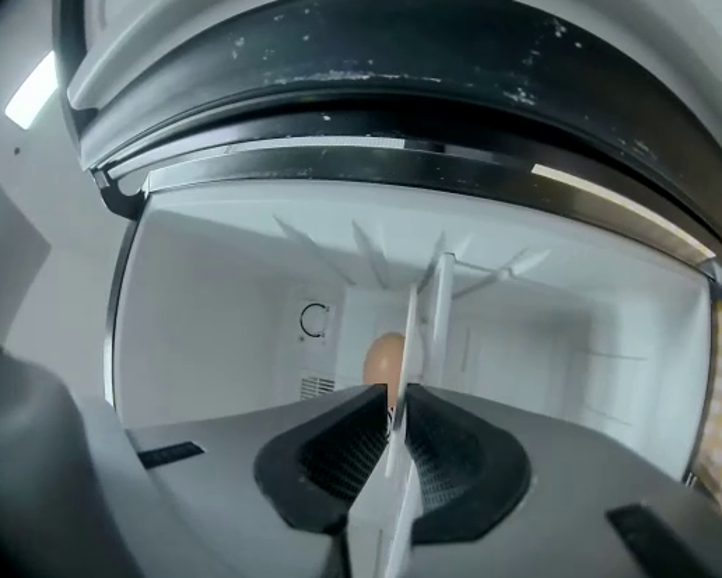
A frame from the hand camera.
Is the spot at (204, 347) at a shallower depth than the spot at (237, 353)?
yes

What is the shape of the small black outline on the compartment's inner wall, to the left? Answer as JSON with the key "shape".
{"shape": "circle"}

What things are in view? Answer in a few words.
Gripper, white panel, egg, open white compartment

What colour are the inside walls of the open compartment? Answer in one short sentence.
The inside walls are white.

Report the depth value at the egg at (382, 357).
about 15.3 cm

